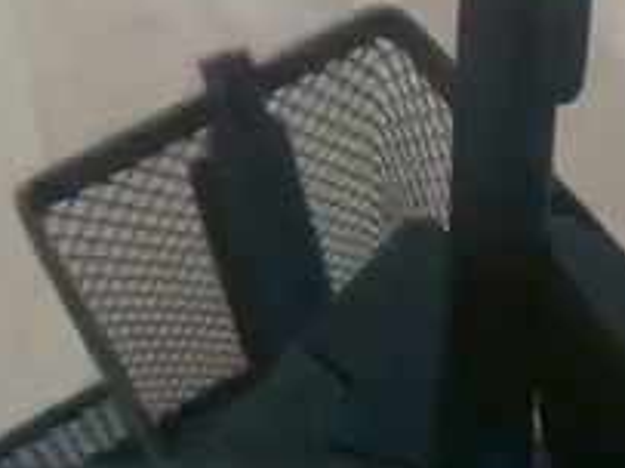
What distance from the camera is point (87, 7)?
25.6 centimetres

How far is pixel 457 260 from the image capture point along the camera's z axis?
0.097 m

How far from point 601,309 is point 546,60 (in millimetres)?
23

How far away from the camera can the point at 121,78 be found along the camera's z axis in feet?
0.805

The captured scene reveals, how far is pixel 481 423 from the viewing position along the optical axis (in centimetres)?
9.0

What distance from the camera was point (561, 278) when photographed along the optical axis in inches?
3.50

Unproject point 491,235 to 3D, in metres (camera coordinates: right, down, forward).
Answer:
(0.017, 0.000, 0.092)

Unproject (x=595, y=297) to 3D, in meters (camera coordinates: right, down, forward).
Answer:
(0.024, 0.005, 0.084)

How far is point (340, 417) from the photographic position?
0.220 ft

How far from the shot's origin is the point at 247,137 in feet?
0.413

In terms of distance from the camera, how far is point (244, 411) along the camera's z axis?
0.226 ft

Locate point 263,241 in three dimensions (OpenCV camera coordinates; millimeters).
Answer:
(-6, 1, 127)

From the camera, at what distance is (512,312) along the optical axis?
3.68 inches
